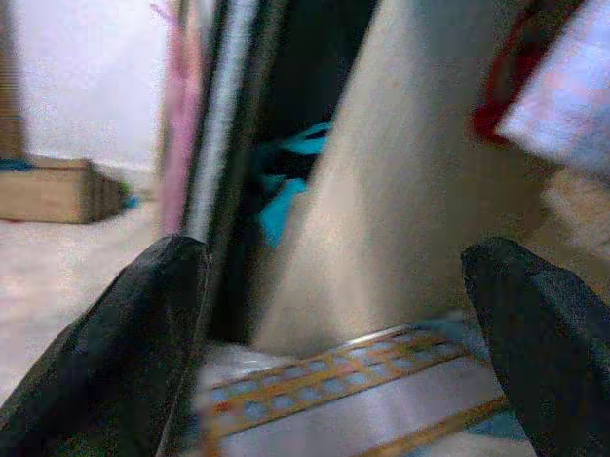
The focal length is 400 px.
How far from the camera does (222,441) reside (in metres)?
0.508

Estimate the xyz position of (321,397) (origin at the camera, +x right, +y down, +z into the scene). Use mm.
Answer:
(24, 254, 598)

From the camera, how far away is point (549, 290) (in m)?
0.069

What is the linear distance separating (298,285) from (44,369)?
1.810ft

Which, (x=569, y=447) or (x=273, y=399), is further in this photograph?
(x=273, y=399)

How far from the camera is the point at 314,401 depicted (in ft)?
1.924

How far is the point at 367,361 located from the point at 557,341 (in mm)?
645

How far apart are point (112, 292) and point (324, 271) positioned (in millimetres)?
537

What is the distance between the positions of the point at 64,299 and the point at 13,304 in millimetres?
104

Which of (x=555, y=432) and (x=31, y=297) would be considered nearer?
(x=555, y=432)

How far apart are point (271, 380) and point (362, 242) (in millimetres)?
257

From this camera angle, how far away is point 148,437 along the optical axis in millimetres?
69

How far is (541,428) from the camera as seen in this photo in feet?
0.236

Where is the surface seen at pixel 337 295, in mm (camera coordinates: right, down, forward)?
(53, 110, 647)

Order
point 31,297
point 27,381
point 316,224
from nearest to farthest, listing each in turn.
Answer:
1. point 27,381
2. point 316,224
3. point 31,297

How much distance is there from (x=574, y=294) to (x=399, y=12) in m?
0.387

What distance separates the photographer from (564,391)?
6.4 centimetres

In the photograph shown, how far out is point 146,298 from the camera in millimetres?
68

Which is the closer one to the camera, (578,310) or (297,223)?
(578,310)

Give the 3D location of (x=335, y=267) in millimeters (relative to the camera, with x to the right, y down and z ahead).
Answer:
(46, 60, 601)

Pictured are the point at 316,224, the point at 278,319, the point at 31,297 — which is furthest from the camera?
the point at 31,297

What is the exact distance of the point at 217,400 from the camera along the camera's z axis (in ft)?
1.854

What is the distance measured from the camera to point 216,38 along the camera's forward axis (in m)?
0.262
